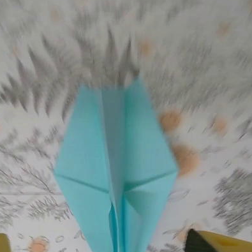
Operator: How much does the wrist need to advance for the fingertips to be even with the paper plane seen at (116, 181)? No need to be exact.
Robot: 12 cm.
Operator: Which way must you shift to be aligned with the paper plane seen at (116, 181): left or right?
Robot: Right.
